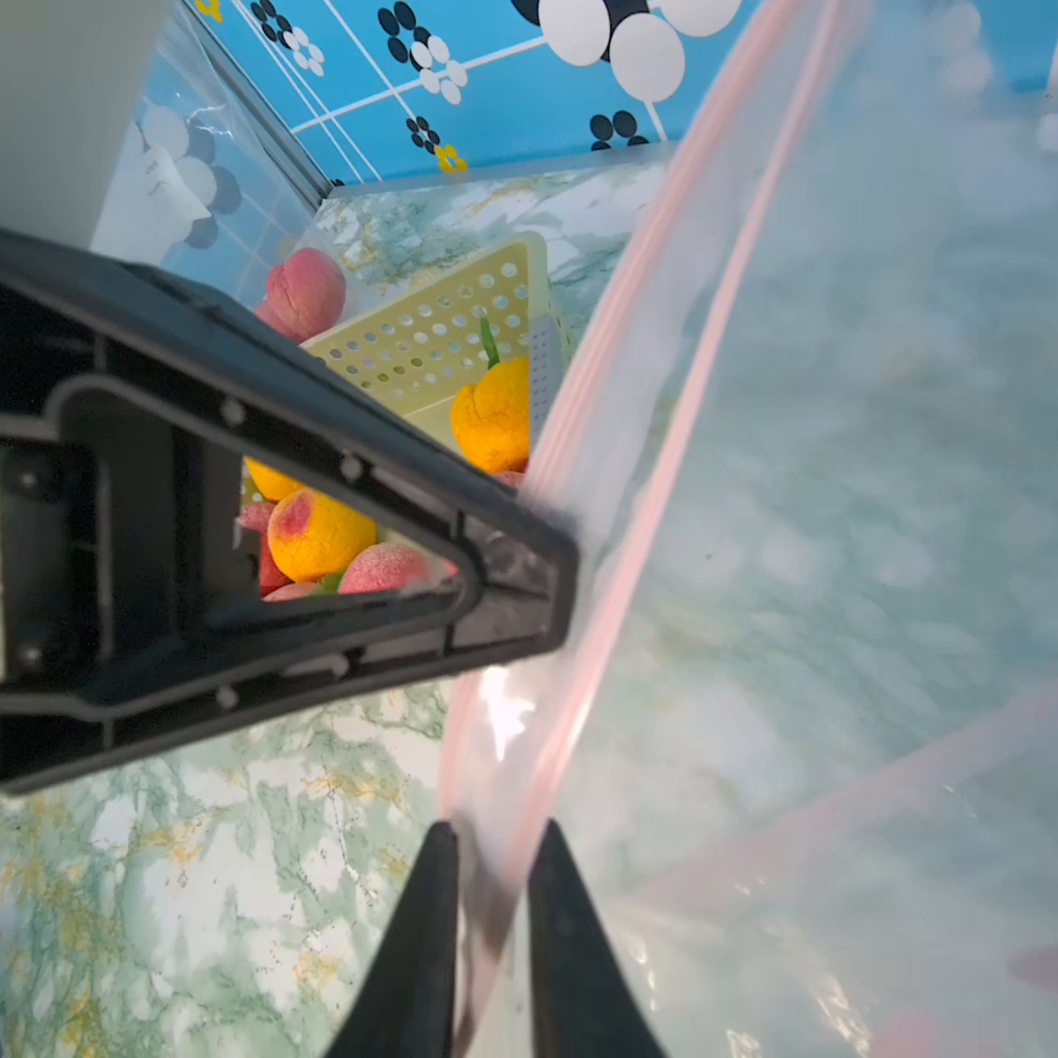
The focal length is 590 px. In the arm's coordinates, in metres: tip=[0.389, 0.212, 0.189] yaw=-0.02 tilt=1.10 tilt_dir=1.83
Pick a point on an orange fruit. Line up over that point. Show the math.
Orange fruit: at (497, 416)
Going straight down, the gripper lands at: (699, 894)
Error right in the image ≈ -0.053 m
Error up in the image ≈ 0.198 m
Image right, in the arm's axes = (cos(yaw), sin(yaw)) = (cos(-0.02), sin(-0.02)) = (1.000, -0.020)
Image up, in the arm's axes = (-sin(yaw), cos(yaw)) = (0.020, 1.000)
Move = error right × image right + error up × image up = -0.053 × (1.000, -0.020) + 0.198 × (0.020, 1.000) = (-0.049, 0.199) m
New position = tip + move = (0.389, 0.212) + (-0.049, 0.199) = (0.340, 0.411) m
Length of the move = √((-0.049)² + 0.199²) = 0.205 m
Lined up before moving (within 0.02 m)? 0.205 ≥ 0.02, so no
